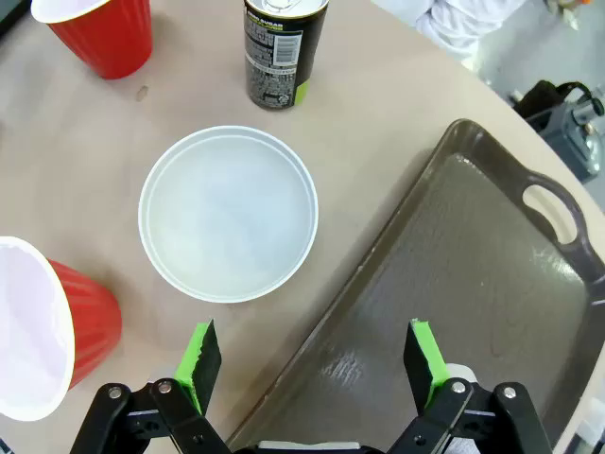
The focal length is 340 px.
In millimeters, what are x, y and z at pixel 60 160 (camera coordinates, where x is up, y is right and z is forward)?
(65, -213, 243)

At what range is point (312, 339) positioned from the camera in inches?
8.49

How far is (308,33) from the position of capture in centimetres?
18.1

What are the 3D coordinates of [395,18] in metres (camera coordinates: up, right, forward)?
(0.231, 0.099, 0.308)

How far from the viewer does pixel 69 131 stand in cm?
24.8

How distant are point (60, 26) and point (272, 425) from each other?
0.326 metres

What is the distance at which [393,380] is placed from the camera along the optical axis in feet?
0.795

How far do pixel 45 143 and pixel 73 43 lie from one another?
10.4 cm

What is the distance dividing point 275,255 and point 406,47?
0.807ft

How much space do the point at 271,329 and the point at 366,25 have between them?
0.301 m

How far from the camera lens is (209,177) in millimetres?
247

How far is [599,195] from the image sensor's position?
0.977 m

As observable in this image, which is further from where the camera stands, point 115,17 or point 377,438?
point 377,438

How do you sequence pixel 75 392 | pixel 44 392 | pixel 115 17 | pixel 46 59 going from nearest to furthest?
pixel 44 392 → pixel 115 17 → pixel 75 392 → pixel 46 59

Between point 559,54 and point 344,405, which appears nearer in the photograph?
point 344,405

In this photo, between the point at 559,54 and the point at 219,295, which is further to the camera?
the point at 559,54

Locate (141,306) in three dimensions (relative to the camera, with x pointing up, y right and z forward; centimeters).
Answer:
(-5.4, -12.2, 23.4)

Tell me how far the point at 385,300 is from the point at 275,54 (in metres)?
0.191

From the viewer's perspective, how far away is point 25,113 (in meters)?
0.244

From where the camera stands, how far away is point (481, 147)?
275mm

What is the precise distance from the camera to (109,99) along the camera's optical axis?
25.7 cm

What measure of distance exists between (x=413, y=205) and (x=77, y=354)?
253 mm

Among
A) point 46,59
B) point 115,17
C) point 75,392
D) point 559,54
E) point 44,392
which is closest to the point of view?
point 44,392
